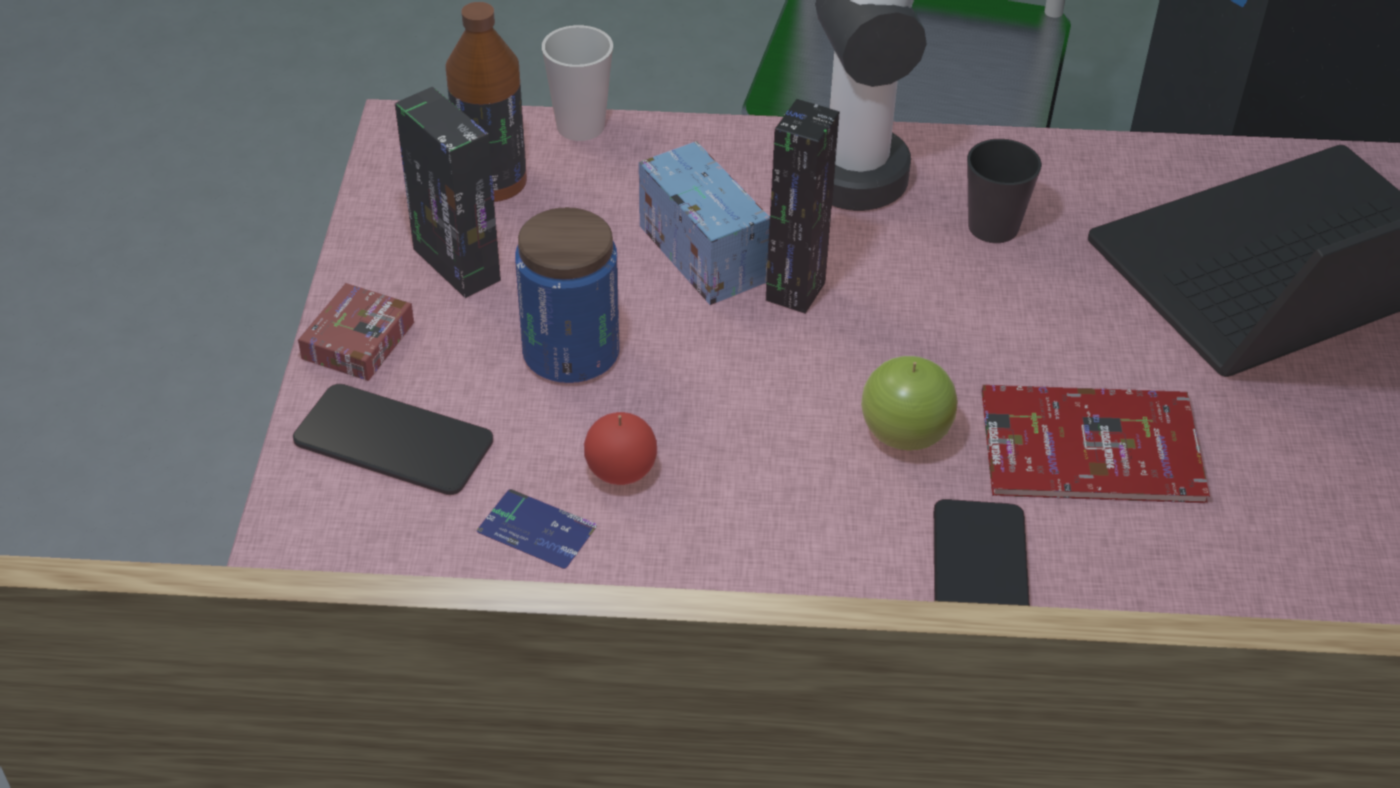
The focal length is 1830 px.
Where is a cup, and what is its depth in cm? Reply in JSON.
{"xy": [1000, 187], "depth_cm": 171.1}
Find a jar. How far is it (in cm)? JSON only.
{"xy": [568, 294], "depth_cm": 154.8}
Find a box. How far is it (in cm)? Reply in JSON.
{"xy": [449, 191], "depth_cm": 162.2}
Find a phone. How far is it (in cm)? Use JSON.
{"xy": [394, 438], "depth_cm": 157.0}
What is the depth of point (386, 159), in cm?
185.1
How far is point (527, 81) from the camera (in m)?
3.469
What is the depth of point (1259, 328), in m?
1.572
